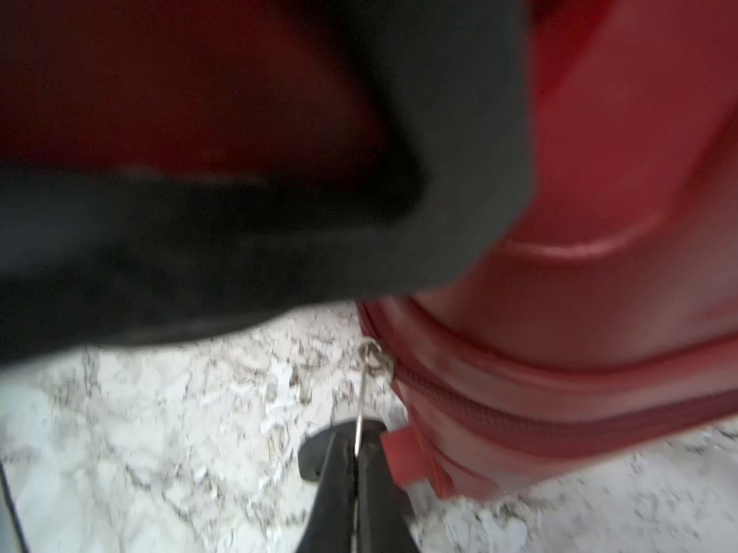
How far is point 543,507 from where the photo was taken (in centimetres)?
18.7

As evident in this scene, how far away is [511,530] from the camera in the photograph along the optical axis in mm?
181

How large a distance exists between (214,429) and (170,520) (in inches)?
2.15

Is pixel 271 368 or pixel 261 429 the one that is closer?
pixel 261 429

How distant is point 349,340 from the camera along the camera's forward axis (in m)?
0.27

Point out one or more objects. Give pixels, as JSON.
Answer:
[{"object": "thin dark red zipper track", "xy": [523, 424]}, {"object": "small silver slider", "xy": [375, 356]}]

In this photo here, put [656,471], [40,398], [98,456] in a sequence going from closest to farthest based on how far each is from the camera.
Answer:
[656,471] < [98,456] < [40,398]

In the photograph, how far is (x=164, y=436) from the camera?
0.23m

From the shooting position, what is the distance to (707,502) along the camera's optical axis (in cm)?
18.4

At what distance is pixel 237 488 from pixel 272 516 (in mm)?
31

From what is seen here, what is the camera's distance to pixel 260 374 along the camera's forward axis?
0.25 meters

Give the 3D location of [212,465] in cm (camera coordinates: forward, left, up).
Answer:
(21.3, 11.2, -12.6)

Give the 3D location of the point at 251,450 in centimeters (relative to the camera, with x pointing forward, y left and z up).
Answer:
(21.7, 8.5, -11.7)

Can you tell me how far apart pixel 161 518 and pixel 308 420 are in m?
0.11

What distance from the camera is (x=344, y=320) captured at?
0.921ft

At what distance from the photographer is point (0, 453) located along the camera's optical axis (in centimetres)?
23.0

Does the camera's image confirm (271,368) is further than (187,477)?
Yes

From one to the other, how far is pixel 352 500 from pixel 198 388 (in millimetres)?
230
